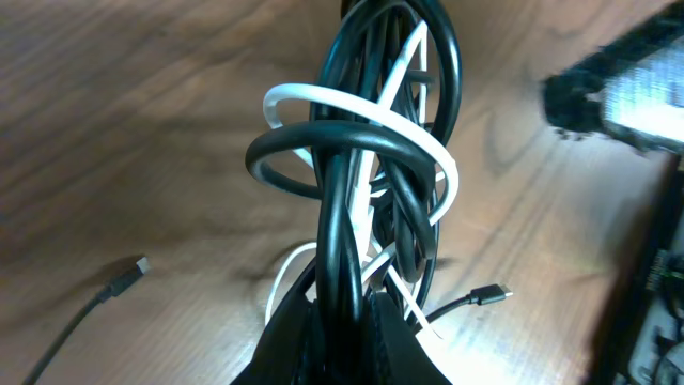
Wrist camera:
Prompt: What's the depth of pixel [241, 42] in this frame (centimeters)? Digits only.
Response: 25.6

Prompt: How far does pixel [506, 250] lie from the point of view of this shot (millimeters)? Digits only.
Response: 295

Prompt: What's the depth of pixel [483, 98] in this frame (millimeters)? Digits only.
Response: 319

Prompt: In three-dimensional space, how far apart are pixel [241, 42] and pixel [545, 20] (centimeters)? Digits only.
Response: 31.8

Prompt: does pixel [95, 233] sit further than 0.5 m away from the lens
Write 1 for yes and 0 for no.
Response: 0

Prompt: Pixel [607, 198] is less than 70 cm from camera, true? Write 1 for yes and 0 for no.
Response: 1

